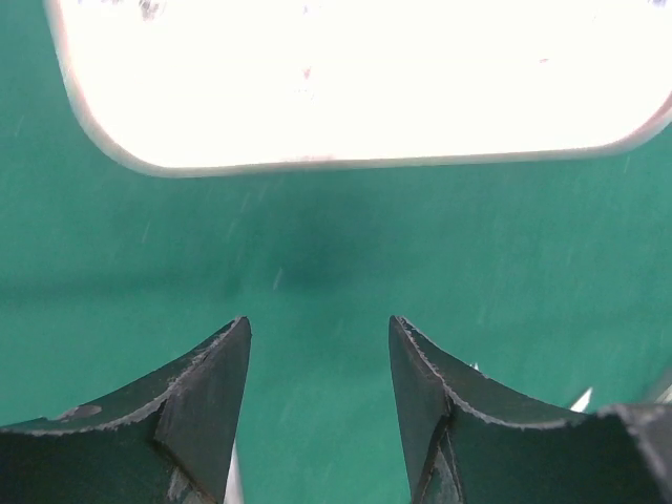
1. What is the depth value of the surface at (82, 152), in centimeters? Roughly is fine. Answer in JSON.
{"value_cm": 17}
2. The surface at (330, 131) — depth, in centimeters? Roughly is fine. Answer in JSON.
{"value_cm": 17}
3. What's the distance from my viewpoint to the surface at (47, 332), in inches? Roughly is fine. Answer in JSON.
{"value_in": 8}
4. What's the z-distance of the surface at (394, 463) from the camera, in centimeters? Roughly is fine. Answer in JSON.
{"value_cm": 24}
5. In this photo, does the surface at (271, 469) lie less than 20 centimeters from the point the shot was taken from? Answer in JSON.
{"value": false}
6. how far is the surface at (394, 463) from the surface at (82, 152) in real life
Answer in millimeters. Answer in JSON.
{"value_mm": 230}
